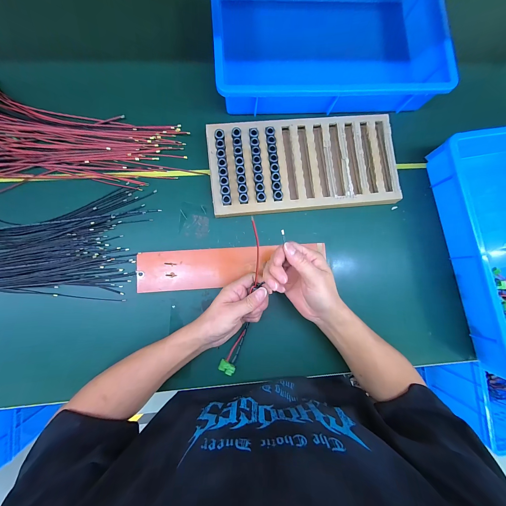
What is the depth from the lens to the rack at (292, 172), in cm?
44.0
